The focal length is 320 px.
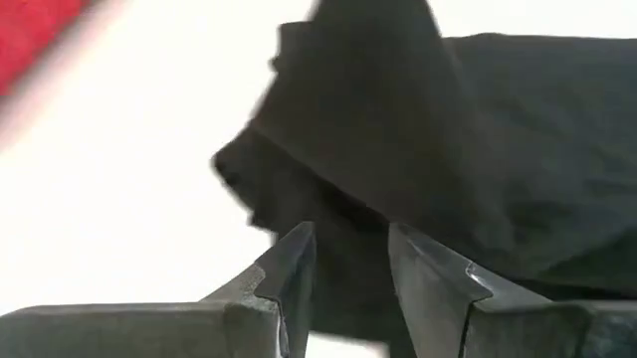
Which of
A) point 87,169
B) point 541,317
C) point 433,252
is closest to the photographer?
point 541,317

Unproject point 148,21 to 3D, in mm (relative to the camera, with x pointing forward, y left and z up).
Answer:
(304, 164, 154)

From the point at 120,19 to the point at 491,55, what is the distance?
33.2 centimetres

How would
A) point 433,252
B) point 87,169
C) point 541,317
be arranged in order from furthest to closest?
point 87,169 > point 433,252 > point 541,317

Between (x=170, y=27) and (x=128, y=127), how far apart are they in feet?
0.370

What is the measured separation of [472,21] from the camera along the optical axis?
0.915ft

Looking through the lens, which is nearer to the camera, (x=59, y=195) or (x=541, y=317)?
(x=541, y=317)

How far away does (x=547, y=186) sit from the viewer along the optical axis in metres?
0.193

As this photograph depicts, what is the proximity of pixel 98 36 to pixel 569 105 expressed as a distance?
396 millimetres

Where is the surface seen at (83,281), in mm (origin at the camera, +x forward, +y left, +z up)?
(202, 151, -63)

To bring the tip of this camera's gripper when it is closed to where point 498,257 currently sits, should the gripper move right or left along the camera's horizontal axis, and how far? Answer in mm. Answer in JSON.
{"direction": "right", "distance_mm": 87}

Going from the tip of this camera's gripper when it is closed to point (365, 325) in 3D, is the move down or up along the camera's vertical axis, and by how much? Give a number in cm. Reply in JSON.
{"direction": "down", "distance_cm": 5.8}

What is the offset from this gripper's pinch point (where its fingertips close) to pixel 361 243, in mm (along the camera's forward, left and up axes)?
(72, -13, -15)

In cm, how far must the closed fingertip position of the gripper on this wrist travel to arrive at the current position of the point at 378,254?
7.5

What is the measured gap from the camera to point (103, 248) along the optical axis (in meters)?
0.212

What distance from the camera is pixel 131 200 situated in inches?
8.91

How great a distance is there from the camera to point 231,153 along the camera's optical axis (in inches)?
8.79

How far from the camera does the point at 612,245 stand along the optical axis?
0.178 m

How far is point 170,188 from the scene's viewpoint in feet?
0.750

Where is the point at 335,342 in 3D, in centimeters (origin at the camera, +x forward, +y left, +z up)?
(17.3, -0.8, -8.6)

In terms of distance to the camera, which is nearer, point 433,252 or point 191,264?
point 433,252

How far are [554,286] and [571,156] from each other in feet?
0.279

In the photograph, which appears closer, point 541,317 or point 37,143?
point 541,317

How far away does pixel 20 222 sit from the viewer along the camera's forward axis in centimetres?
22.2

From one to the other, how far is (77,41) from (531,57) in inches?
15.23

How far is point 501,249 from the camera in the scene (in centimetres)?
17.7

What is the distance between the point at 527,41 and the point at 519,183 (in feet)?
0.389
